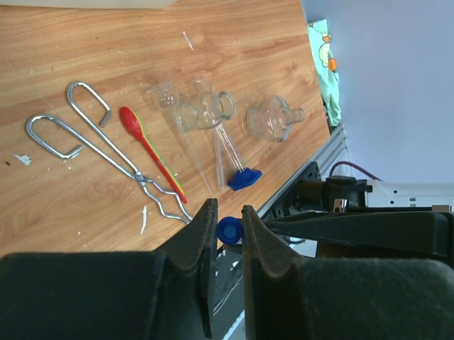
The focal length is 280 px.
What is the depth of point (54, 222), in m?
0.263
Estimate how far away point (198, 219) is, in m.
0.113
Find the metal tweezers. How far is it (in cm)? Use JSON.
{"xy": [140, 177], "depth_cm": 32.6}
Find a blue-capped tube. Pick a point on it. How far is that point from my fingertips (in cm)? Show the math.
Where the fingertips would meet: pixel (230, 207), depth ≈ 14.9 cm
Blue-capped tube: pixel (228, 230), depth ≈ 13.0 cm
Forward = object depth - fingertip depth = 13.0 - 14.9 = -1.9 cm
Right of the fingertips ≈ -0.1 cm
Down from the fingertips ≈ 0.9 cm
Straight-line distance = sqrt(forward^2 + right^2 + down^2) = sqrt((-1.9)^2 + (-0.1)^2 + 0.9^2) = 2.1 cm
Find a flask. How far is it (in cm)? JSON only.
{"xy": [271, 119], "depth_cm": 44.5}
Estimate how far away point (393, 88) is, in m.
0.679
